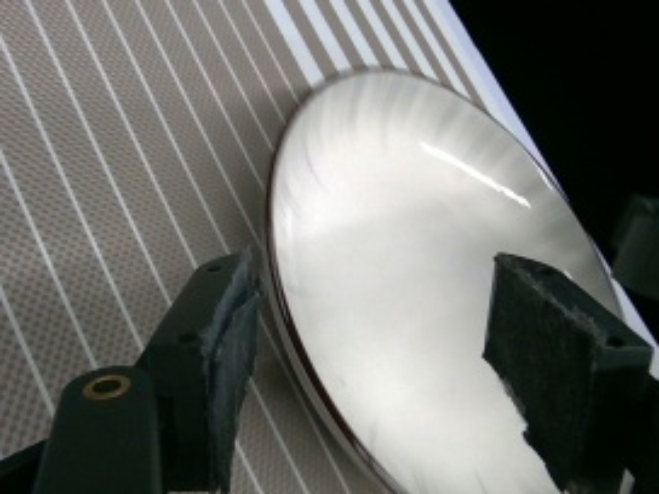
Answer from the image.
Estimate the distance between the camera and the surface at (258,432). Answer in centimetres. Digits only.
Answer: 15.0
What's the depth of the plate at pixel (396,190) in this frame (centimetres)? Digits only.
Answer: 22.6
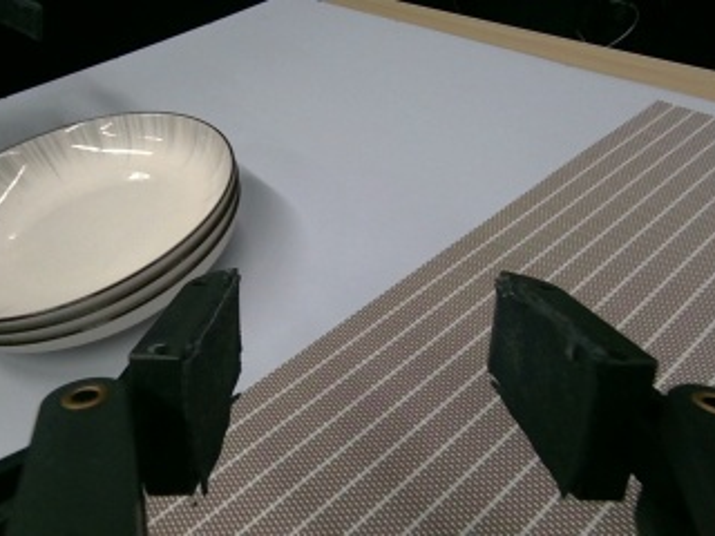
Estimate the distance between the camera and the plates at pixel (70,224). Answer in centimetres. Digits only.
Answer: 29.7
What's the depth of the surface at (3,257) in this frame (centimetres)? Digits only.
Answer: 27.7
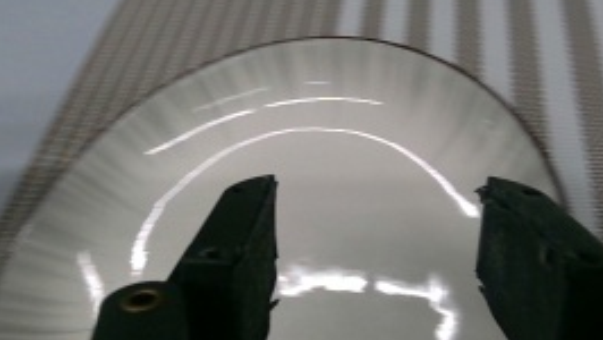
Estimate the distance between the camera and the surface at (239,44). Answer in centimetres. Digits only.
Answer: 25.9
What's the depth of the surface at (182,184) in this frame (centimetres)? Digits only.
Answer: 20.7
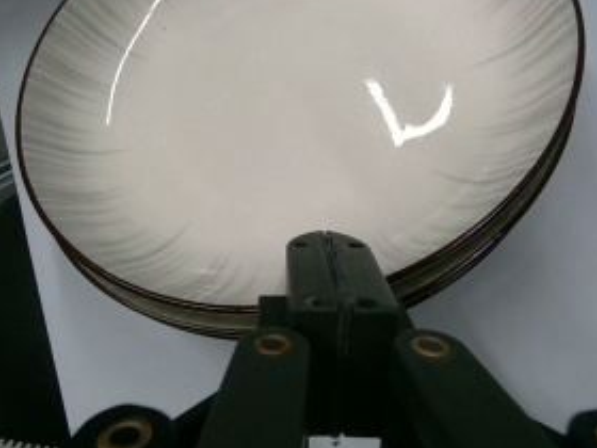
Estimate the distance between the camera and the top plate at pixel (295,116). Answer in centimetres. Digits only.
Answer: 18.7
What's the depth of the surface at (84,353) in this frame (centimetres)? Digits only.
Answer: 17.0
